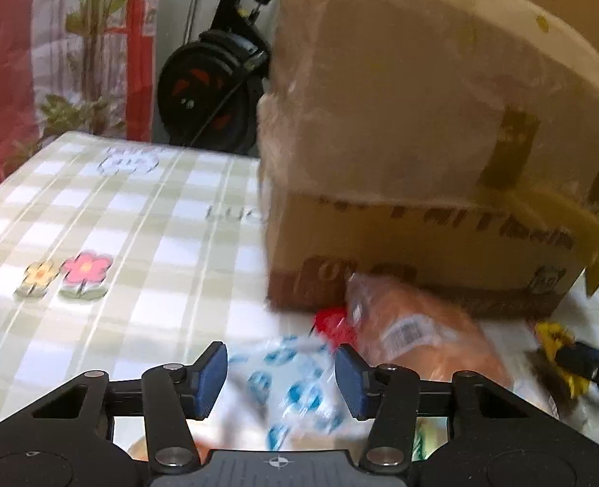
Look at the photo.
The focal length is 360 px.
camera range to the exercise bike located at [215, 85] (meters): 1.12
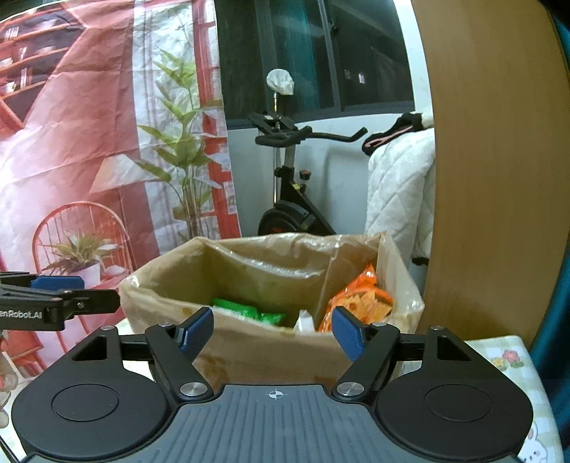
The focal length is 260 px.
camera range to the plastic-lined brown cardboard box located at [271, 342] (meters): 0.20
